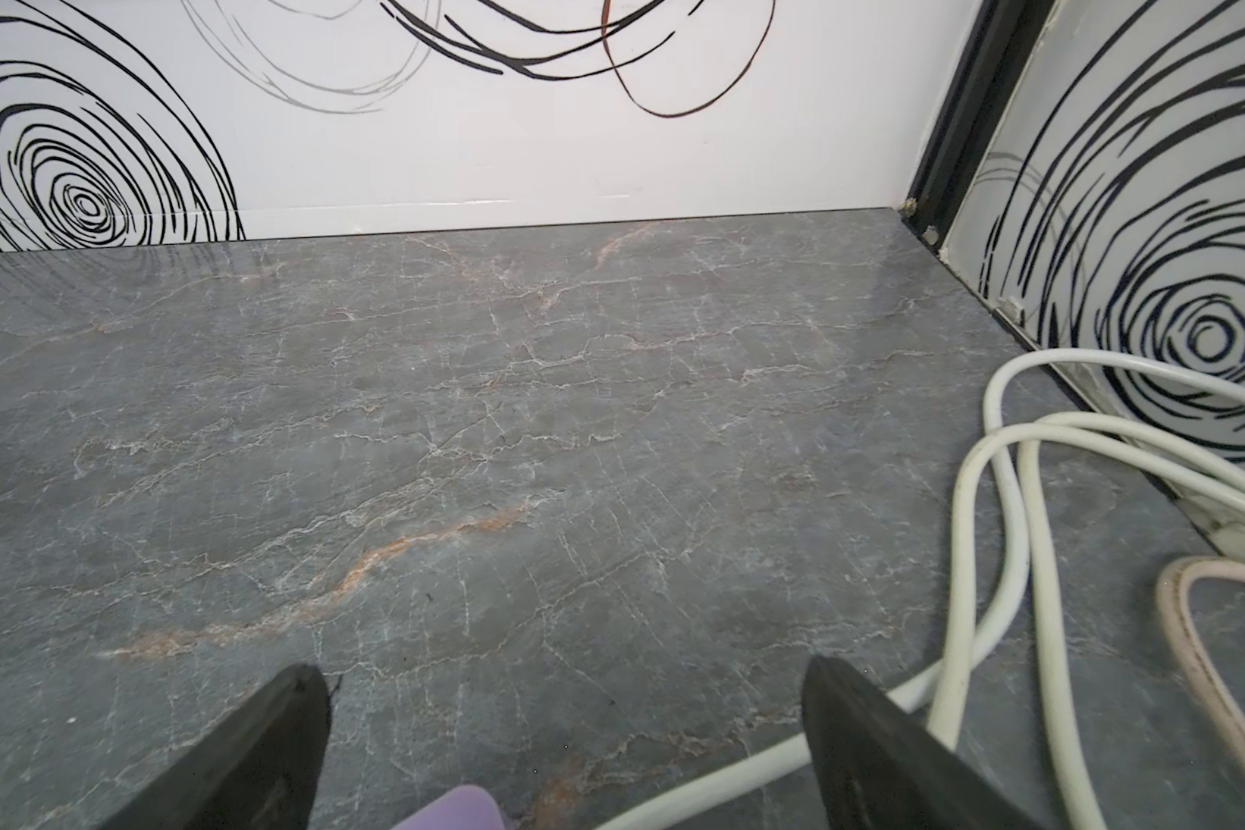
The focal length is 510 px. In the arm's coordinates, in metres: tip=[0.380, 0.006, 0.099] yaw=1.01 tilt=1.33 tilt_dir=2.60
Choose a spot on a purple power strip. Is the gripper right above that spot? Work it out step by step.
Purple power strip: pixel (437, 820)
Going straight down, the gripper lands at: (577, 813)
Gap right in the picture ≈ -0.043 m
Gap up in the picture ≈ -0.002 m
Picture right, in the arm's axes = (cos(yaw), sin(yaw)) = (cos(1.01), sin(1.01)) = (0.532, 0.847)
Picture up, in the arm's axes = (-sin(yaw), cos(yaw)) = (-0.847, 0.532)
Move = gap right * picture right + gap up * picture up = -0.043 * (0.532, 0.847) + (-0.002) * (-0.847, 0.532) = (-0.021, -0.037) m
Goal = tip + move = (0.380, 0.006) + (-0.021, -0.037) = (0.359, -0.031) m
Length of the move = sqrt((-0.021)^2 + (-0.037)^2) = 0.043 m
Lined up (within 0.02 m)? 0.043 >= 0.02, so no
